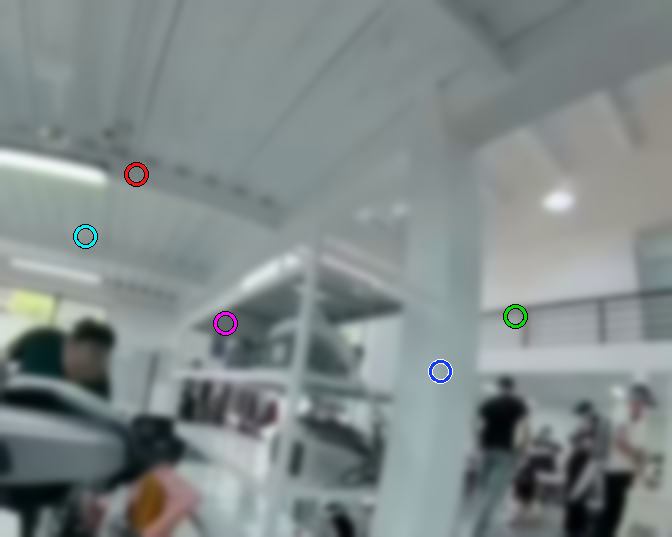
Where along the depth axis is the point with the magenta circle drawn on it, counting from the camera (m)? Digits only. 2.47
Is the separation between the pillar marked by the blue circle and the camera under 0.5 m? No.
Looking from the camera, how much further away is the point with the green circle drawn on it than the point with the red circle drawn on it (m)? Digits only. 4.62
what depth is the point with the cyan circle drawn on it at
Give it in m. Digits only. 3.55
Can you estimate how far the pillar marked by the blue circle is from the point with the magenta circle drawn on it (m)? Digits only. 1.71
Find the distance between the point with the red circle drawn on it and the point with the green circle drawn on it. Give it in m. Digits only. 7.05
